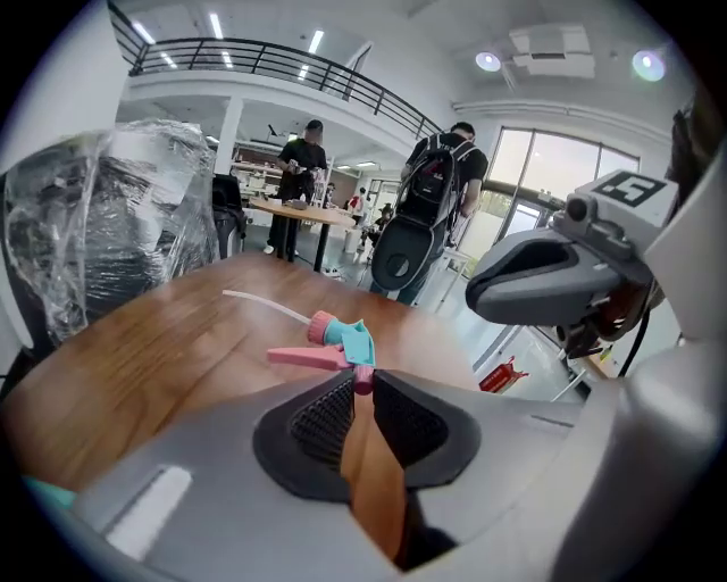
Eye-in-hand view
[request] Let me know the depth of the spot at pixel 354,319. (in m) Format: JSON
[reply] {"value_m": 0.313}
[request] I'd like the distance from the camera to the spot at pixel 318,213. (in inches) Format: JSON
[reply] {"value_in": 56.5}
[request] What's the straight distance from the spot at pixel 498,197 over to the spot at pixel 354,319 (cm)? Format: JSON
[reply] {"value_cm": 489.8}
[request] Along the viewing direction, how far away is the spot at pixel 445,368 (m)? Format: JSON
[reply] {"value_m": 0.266}
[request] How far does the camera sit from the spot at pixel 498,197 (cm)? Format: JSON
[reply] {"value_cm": 322.5}
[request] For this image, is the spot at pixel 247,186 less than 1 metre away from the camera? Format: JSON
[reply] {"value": false}
